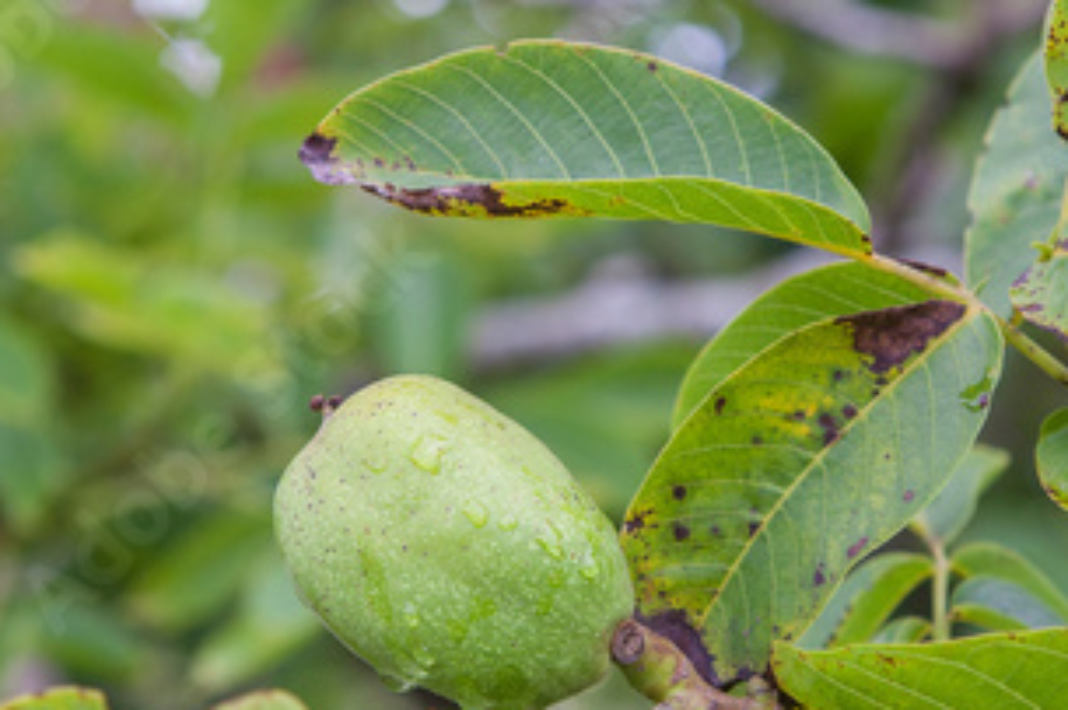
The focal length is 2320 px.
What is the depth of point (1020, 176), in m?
0.339
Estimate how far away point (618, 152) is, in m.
0.296
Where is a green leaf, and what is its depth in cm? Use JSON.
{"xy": [583, 148], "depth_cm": 29.5}
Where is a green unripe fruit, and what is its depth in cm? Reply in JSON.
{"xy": [453, 550], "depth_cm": 29.0}
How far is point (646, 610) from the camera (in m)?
0.311
